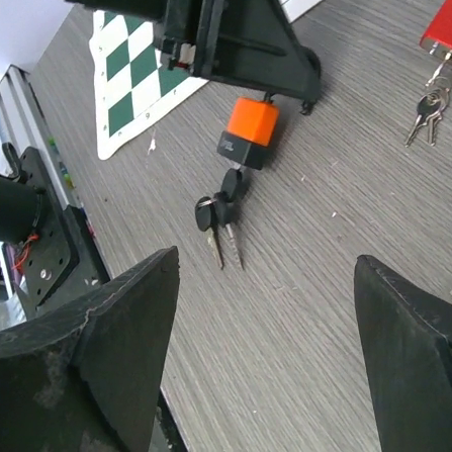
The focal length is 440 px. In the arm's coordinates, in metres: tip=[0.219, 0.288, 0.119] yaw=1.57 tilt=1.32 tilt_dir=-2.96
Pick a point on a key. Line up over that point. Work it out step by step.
Key: at (206, 214)
Going straight down, the gripper lands at: (379, 304)
Gap right in the image ≈ -0.115 m
Gap up in the image ≈ 0.072 m
Image right, in the arm's axes = (cos(yaw), sin(yaw)) = (cos(1.57), sin(1.57)) = (0.001, 1.000)
Image up, in the arm's axes = (-sin(yaw), cos(yaw)) = (-1.000, 0.001)
Move = gap right × image right + gap up × image up = -0.115 × (0.001, 1.000) + 0.072 × (-1.000, 0.001) = (-0.072, -0.115) m
New position = tip + move = (0.219, 0.288) + (-0.072, -0.115) = (0.147, 0.173) m
Distance to move = √((-0.072)² + (-0.115)²) = 0.136 m
Lined up before the move (within 0.02 m)? 0.136 ≥ 0.02, so no
